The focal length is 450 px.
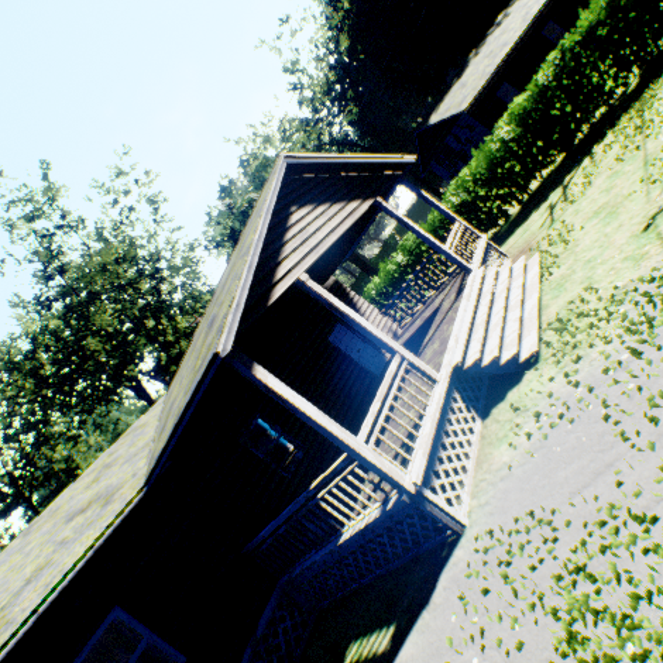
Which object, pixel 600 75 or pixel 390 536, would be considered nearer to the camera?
pixel 390 536

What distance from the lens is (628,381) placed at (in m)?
5.62

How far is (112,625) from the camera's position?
16766mm

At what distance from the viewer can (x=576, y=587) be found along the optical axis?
4624 millimetres

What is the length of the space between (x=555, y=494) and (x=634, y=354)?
2049 millimetres

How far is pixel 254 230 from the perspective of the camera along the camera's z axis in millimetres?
8067

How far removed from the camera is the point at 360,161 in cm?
1233

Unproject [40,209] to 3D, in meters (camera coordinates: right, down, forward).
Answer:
(-20.16, -8.65, 31.43)

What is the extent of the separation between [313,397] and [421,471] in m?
6.88

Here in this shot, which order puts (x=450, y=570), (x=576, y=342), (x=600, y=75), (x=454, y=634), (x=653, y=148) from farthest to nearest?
(x=600, y=75), (x=653, y=148), (x=576, y=342), (x=450, y=570), (x=454, y=634)

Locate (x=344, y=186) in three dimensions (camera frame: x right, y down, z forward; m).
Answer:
(0.38, -4.03, 12.06)

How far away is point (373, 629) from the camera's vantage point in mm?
7761

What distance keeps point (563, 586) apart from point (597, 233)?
7.30 meters

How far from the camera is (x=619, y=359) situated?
19.9ft

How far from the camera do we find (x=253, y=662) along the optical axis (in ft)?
30.7

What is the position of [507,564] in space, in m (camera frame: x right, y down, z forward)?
(2.13, 2.77, 5.69)

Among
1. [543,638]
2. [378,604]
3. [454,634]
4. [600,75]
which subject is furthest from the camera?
[600,75]

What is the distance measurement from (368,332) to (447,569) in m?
4.06

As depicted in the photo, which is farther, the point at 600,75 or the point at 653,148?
the point at 600,75

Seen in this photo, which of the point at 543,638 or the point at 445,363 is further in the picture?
the point at 445,363

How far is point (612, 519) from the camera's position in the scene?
468 centimetres

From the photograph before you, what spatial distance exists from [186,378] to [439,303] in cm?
826

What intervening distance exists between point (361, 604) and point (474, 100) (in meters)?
26.9
